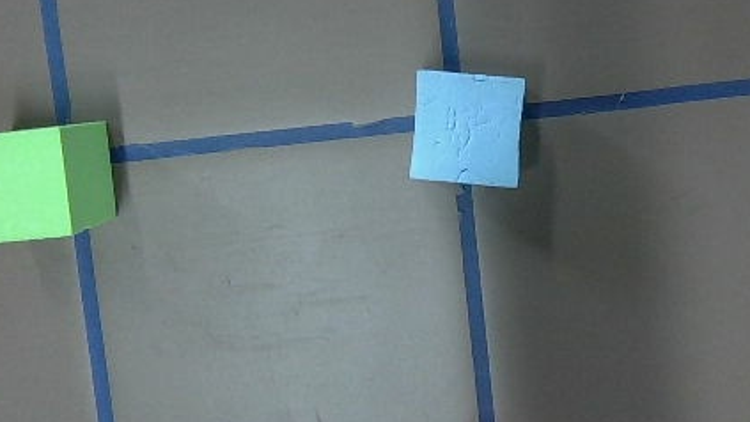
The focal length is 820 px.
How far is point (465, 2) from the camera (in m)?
0.491
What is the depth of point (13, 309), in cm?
51.1
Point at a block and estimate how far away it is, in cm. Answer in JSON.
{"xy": [32, 185], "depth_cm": 44.9}
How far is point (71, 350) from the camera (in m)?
0.512
